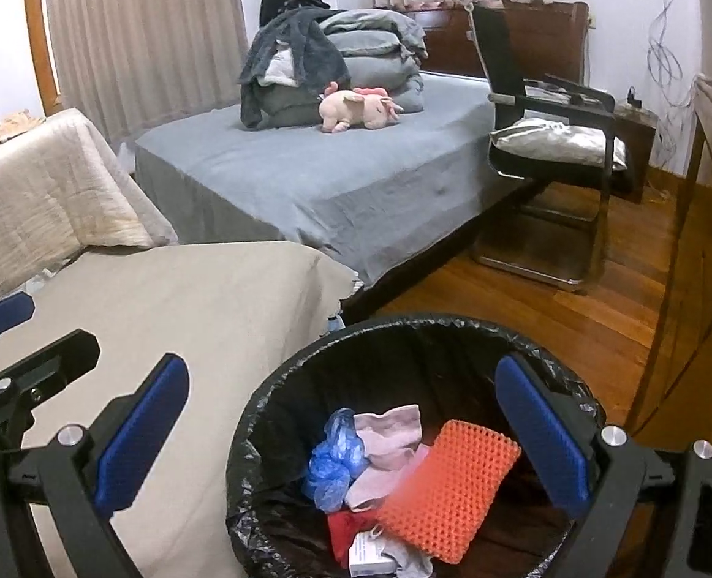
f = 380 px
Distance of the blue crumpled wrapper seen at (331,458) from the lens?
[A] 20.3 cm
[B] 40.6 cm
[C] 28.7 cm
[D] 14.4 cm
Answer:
[B] 40.6 cm
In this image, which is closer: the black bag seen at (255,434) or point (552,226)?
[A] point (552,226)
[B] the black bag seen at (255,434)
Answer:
[B] the black bag seen at (255,434)
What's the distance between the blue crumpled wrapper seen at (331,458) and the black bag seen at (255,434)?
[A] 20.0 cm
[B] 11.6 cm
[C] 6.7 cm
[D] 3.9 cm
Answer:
[B] 11.6 cm
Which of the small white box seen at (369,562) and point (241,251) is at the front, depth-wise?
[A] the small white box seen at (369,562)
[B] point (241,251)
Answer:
[A] the small white box seen at (369,562)
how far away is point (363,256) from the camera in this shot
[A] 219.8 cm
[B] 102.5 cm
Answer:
[B] 102.5 cm
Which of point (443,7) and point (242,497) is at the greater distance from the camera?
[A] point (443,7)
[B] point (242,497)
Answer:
[A] point (443,7)
